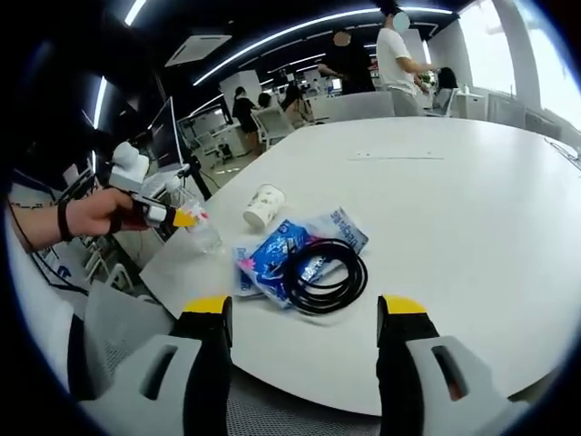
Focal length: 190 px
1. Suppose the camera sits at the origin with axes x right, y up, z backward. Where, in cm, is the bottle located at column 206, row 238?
(-18.4, -5.2, -34.5)
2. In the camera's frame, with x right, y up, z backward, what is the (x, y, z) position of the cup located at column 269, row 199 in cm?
(-6.2, 2.6, -38.7)
